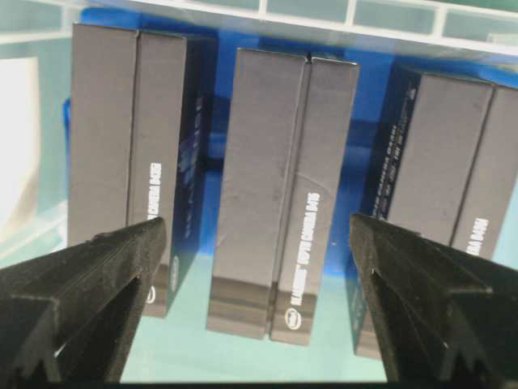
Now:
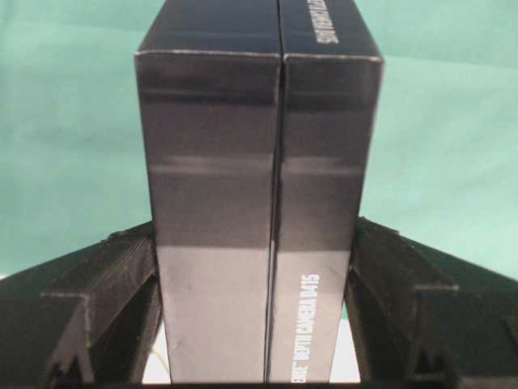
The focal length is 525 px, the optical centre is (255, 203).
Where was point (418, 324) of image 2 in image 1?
on the gripper
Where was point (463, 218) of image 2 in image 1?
out of view
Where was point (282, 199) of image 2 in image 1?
out of view
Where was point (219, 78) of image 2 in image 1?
out of view
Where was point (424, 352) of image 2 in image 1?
on the gripper
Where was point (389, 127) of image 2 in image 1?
out of view
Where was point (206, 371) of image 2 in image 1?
out of view
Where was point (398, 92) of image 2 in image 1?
out of view
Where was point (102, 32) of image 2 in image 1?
hidden
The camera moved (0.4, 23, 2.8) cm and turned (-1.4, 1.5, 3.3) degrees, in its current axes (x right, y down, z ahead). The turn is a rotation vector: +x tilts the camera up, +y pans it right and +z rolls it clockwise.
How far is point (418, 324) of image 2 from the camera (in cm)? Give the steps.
In image 1: it moves with the camera, so can't triangulate
Estimated depth ≈ 9.2 cm
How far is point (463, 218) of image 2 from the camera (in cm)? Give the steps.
In image 1: out of view, so can't triangulate
Estimated depth ≈ 43.6 cm
